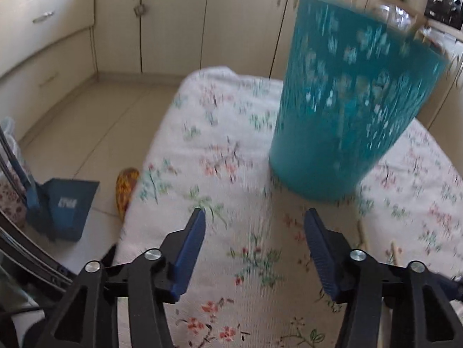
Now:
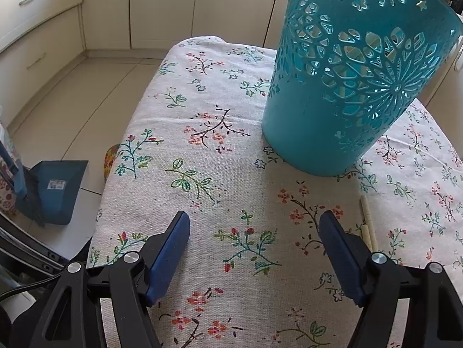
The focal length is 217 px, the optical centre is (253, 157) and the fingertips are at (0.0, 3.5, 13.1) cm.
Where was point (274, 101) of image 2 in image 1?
[279, 137]
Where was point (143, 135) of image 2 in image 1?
[163, 164]
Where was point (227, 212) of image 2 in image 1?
[237, 234]
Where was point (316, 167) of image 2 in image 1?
[318, 194]
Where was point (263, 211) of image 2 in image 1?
[270, 234]
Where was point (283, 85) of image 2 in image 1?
[287, 123]
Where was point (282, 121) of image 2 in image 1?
[286, 154]
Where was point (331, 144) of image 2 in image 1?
[331, 173]
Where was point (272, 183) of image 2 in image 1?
[277, 209]
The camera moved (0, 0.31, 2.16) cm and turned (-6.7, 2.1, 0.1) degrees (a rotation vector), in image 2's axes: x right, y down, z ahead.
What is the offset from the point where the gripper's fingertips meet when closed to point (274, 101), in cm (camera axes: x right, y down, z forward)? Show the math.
Same point in image 1: (279, 137)
Lens distortion: small
With the camera's turn undone = (279, 137) rotated by (6.7, -2.1, -0.1) degrees = (271, 111)
Parallax in y = 111 - 101 = 10 px
Pixels from centre = 111 - 157 = -46 px
Depth = (focal length * move down - pixels from centre * move ahead) / parallax = (217 * 0.31 - (-46) * 2.16) / 10 = (67.27 - (-99.36)) / 10 = 166.63 / 10 = 16.7 cm
Right of the camera: about 1.7 cm
Down from the camera: about -4.5 cm
From the fingertips = (right, down, depth) - fingertips = (1.7, -4.5, 16.7) - (0.0, 3.5, 13.1) = (1.7, -8.0, 3.6) cm
Between the fingers? no
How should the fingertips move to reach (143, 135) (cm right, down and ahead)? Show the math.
Same point in image 1: (163, 164)
Lens distortion: too large to triangulate
Depth: about 15.9 cm
Right of the camera: about -8.9 cm
Down from the camera: about -1.8 cm
From the fingertips = (right, down, depth) - fingertips = (-8.9, -1.8, 15.9) - (0.0, 3.5, 13.1) = (-8.9, -5.3, 2.8) cm
Between the fingers? no
